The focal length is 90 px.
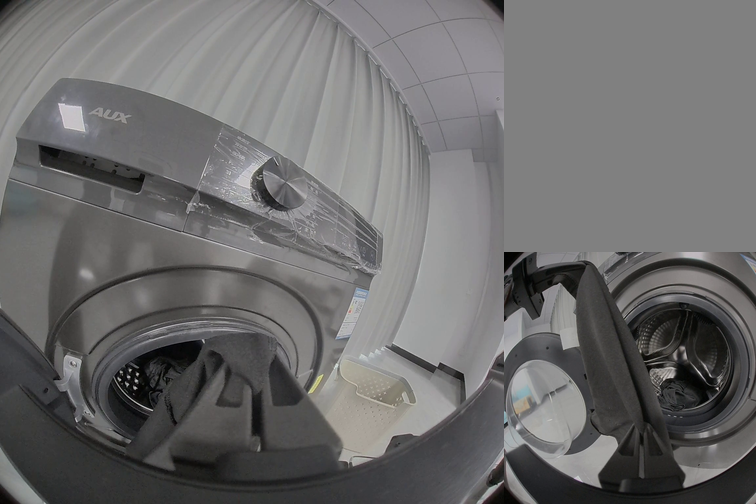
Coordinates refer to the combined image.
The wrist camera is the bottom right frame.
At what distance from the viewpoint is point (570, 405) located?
20.2 cm

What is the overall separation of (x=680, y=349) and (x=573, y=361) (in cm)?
42.8

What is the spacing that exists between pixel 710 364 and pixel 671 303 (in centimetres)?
36.7

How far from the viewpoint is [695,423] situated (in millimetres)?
163

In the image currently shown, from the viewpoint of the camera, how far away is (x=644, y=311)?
133 mm

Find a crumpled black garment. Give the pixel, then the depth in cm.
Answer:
(675, 395), 25.4 cm

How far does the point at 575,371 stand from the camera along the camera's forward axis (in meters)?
0.226

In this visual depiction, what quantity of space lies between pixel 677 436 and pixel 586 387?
312 mm

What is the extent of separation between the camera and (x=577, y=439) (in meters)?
0.234

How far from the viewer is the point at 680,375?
1.319 ft

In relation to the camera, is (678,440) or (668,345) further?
(668,345)

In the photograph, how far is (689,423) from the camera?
0.179 m

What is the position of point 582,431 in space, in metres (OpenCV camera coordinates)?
(-0.170, 0.183, 0.249)

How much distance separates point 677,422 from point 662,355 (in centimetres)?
33.6

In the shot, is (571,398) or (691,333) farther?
(691,333)

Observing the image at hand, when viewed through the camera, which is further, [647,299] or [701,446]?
[701,446]

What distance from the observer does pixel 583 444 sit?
25.1cm

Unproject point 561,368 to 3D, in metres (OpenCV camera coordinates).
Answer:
(-0.196, -0.027, 0.210)
